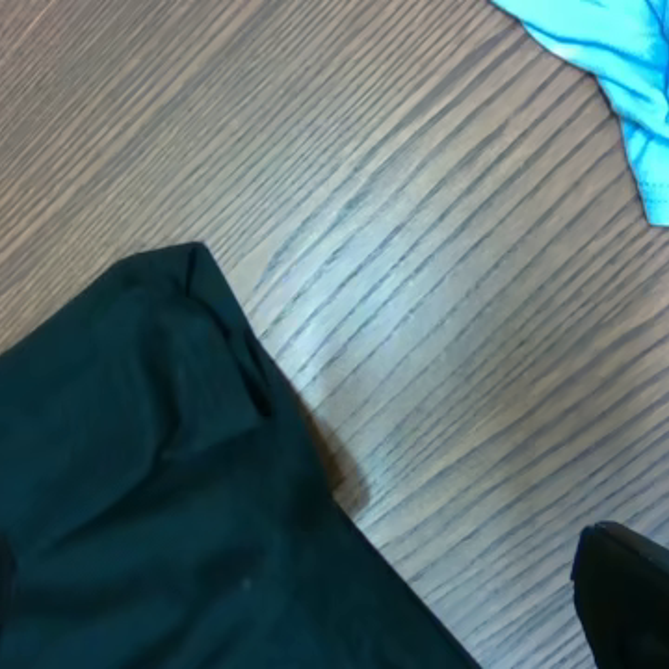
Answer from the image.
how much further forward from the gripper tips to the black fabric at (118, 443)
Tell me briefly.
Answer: 0.171 m or so.
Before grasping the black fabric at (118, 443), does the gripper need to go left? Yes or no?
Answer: yes
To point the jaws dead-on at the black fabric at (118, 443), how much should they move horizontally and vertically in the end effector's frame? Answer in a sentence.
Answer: It's 0.086 m to the left and 0.099 m down.
